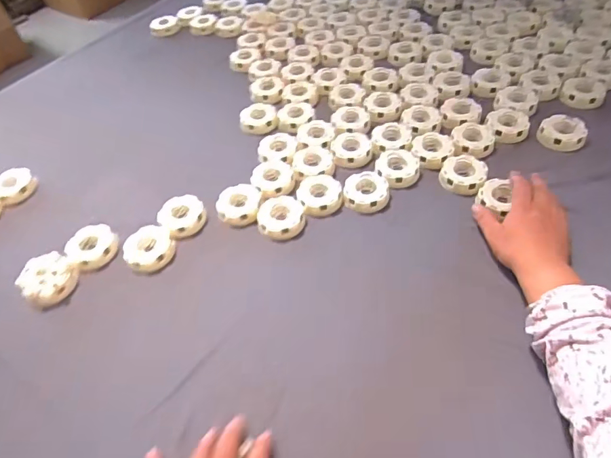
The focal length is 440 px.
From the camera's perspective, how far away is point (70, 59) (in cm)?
99.3

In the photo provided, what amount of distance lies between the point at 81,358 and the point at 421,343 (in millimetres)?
424

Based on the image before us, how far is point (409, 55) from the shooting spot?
87.6 cm

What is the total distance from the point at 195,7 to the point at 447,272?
938mm

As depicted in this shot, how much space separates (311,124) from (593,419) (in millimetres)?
560

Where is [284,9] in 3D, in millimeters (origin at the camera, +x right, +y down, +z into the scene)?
(-50, -529, 1057)

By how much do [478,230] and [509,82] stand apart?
13.82 inches

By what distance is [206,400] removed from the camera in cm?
48.9

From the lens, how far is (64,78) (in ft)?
3.065

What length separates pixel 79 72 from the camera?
3.117ft

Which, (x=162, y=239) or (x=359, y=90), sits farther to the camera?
(x=359, y=90)

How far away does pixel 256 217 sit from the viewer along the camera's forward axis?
0.637 metres

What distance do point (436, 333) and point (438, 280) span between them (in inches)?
2.67

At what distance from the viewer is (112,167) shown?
776mm

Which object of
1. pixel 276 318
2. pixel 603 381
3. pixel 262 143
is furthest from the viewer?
pixel 262 143

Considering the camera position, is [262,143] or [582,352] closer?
[582,352]

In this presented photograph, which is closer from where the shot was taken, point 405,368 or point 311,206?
point 405,368

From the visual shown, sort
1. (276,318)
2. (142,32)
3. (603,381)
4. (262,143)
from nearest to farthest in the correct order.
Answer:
(603,381)
(276,318)
(262,143)
(142,32)

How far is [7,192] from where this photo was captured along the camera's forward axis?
721 millimetres

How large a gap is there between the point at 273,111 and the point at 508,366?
0.550 meters

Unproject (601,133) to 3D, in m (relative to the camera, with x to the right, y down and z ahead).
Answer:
(0.473, -0.152, 0.702)

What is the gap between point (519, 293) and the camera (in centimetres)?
50.1

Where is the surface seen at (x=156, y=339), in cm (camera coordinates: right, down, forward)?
(-19.1, 14.2, 56.4)
